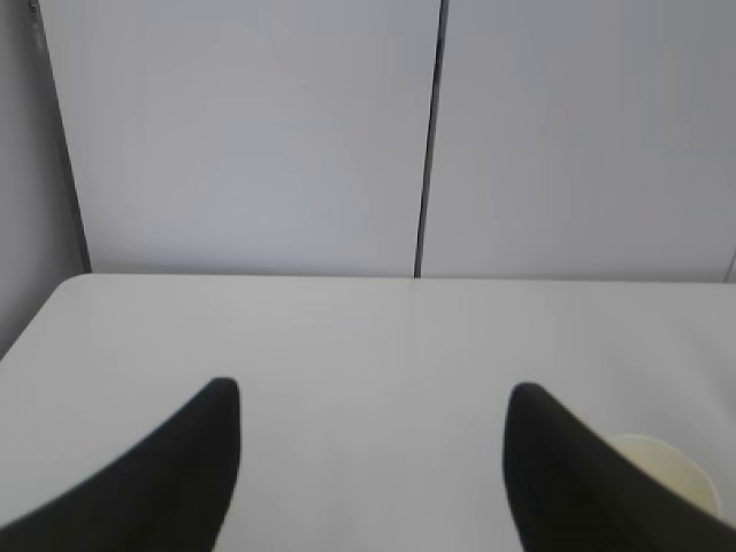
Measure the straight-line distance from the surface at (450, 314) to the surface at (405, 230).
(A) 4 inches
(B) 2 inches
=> (A) 4 inches
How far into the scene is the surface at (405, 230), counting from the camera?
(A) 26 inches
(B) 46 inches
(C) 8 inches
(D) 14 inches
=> (A) 26 inches
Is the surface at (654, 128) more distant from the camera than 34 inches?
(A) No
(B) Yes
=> (A) No
